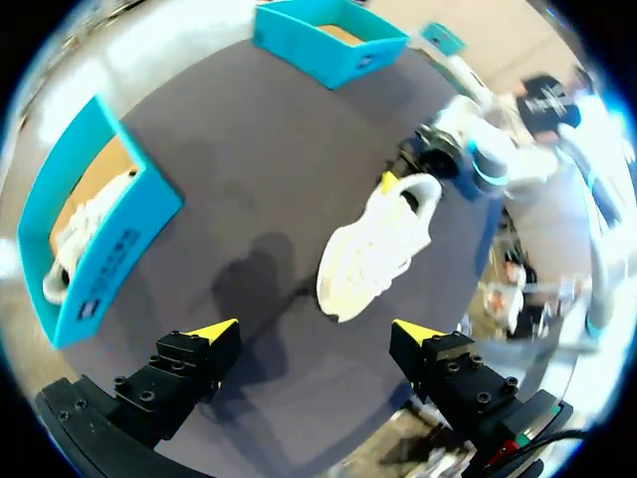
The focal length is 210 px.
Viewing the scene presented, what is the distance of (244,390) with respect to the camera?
0.296 metres

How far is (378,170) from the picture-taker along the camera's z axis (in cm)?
41.0

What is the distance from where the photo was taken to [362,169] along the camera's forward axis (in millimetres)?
399

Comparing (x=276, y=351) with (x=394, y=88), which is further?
(x=394, y=88)

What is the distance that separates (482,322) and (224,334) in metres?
2.363

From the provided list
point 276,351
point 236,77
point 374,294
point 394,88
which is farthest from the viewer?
point 394,88

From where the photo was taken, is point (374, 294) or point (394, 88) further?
point (394, 88)

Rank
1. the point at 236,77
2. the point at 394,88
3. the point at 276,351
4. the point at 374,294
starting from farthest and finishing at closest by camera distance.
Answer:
the point at 394,88, the point at 236,77, the point at 276,351, the point at 374,294

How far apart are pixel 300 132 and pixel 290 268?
25.9 centimetres

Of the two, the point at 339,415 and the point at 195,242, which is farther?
the point at 339,415

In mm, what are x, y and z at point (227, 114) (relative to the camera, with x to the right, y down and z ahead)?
(-180, -259, 337)

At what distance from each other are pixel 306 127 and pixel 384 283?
32.4 centimetres

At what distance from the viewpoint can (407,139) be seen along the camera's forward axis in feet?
1.469

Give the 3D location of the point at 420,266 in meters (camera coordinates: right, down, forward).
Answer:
(0.222, 0.049, 0.413)

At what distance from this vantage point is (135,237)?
0.228m

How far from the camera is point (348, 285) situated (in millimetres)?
293

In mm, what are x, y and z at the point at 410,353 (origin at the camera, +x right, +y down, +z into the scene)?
(43, 51, 82)

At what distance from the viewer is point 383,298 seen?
382mm

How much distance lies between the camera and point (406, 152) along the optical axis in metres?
0.361

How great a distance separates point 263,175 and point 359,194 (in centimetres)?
18.3

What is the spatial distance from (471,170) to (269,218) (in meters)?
0.633

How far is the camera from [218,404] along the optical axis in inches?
10.92

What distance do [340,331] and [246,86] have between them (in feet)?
1.787
